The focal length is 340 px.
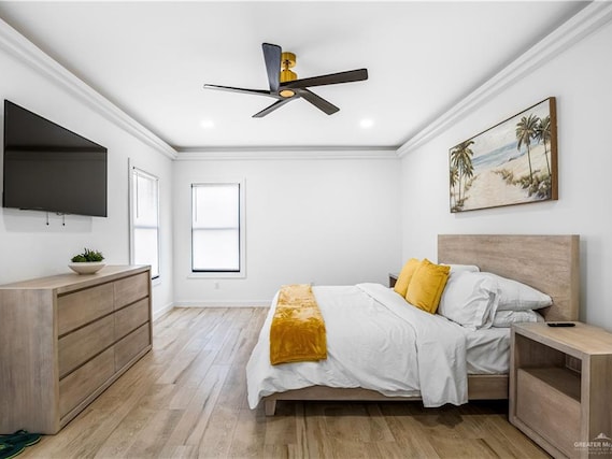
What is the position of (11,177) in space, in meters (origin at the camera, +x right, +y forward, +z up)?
(-1.98, 2.19, 0.35)

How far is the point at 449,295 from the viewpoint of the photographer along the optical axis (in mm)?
2749

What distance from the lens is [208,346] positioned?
11.9 feet

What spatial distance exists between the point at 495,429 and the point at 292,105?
3.33 m

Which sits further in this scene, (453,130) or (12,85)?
(453,130)

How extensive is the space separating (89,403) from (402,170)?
502 centimetres

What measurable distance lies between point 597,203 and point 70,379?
359 cm

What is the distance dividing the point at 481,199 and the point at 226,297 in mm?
4008

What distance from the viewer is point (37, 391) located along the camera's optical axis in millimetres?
2008

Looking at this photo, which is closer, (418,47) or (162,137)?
(418,47)

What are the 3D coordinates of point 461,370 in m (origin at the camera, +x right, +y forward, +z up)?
(1.02, 2.27, -0.93)

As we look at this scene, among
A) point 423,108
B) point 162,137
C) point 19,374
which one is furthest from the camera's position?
point 162,137

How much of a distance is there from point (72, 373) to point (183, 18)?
247 centimetres

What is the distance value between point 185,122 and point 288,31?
7.55 feet

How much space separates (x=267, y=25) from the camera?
225 cm

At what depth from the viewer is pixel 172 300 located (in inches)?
215

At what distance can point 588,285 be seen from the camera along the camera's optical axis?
7.46 feet

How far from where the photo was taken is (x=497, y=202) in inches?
123

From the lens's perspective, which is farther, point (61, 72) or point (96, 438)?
point (61, 72)

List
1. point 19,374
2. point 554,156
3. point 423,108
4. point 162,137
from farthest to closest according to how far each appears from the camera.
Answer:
1. point 162,137
2. point 423,108
3. point 554,156
4. point 19,374

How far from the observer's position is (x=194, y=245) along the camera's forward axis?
564 centimetres

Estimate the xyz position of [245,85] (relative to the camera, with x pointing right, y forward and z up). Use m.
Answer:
(-0.57, 3.16, 1.36)

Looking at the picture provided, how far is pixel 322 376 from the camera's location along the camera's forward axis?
2255 mm
